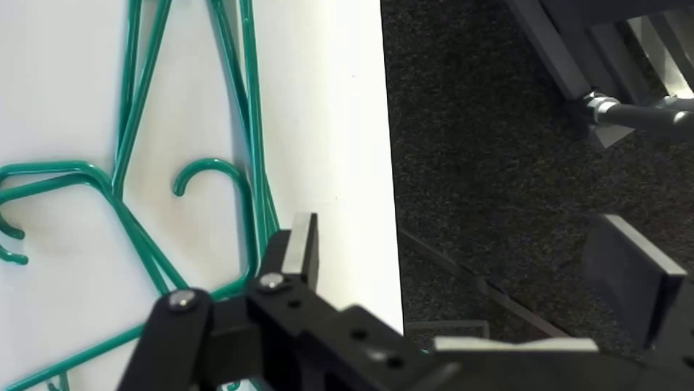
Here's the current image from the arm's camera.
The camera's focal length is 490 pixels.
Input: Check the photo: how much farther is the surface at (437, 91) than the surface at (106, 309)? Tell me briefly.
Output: 27.2 in more distance.
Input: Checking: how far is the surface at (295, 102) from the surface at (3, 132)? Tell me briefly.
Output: approx 9.0 in
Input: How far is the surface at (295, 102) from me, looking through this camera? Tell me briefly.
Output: 14.8 in.
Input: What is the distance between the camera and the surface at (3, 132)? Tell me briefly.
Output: 15.1 in.
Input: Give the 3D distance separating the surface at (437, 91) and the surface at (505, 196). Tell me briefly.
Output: roughly 11.8 in
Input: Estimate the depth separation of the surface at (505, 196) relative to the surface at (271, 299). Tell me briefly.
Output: Estimated 41.7 in.
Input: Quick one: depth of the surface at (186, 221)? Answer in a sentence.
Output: That's 15.7 in.
